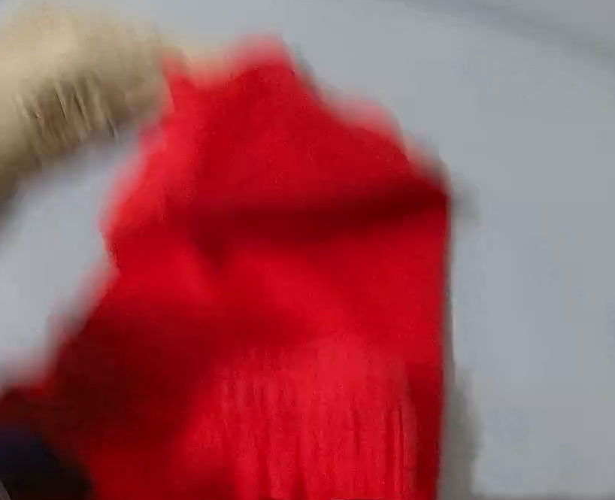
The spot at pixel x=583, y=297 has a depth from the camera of 28cm.
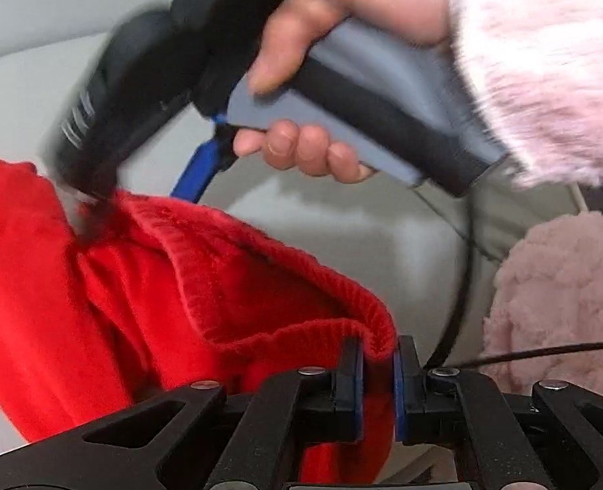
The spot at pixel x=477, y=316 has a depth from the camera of 38cm.
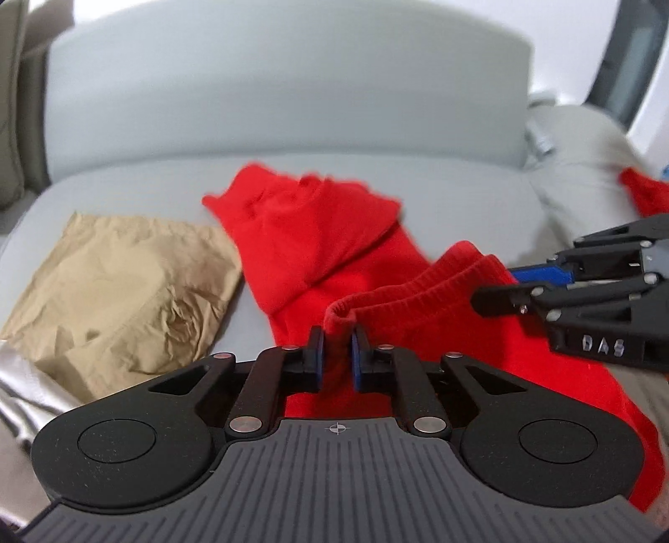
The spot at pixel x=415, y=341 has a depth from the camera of 16cm.
